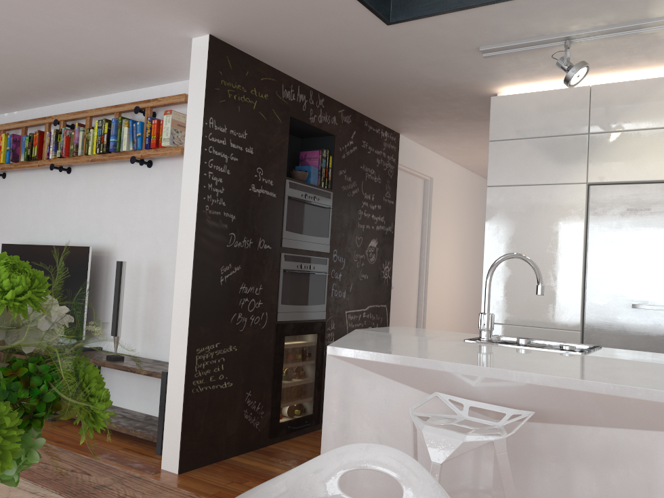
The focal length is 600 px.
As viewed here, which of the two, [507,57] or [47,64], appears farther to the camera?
[47,64]

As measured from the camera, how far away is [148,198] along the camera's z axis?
447 cm

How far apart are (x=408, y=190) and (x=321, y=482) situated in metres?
4.60

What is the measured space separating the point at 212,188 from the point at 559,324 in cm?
229

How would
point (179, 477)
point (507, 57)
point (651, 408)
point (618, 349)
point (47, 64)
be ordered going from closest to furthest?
point (651, 408) < point (618, 349) < point (179, 477) < point (507, 57) < point (47, 64)

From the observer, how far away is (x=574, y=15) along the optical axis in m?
2.97

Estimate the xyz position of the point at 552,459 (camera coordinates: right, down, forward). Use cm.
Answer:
(73, 70, 200)

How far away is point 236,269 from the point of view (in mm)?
3701

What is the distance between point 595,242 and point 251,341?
2.23m

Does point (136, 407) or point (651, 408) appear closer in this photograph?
point (651, 408)

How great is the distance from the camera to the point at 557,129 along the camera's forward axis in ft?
12.6

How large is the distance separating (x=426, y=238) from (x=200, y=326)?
3276 millimetres

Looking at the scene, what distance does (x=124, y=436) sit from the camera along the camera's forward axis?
4.02 metres

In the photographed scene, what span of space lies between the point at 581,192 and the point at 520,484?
2.23m

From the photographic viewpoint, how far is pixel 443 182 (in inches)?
253

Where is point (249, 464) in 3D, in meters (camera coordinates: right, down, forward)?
(-0.49, 1.29, 3.60)

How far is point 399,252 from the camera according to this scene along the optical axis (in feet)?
19.0

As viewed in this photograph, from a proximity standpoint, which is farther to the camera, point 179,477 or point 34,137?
point 34,137

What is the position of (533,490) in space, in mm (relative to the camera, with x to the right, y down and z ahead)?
(680, 816, 2032)

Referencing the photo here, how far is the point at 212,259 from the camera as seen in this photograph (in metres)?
3.53

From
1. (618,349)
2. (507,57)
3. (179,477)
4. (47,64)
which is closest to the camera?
(618,349)

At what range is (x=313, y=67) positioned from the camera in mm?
3917

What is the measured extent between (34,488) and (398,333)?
1921 millimetres
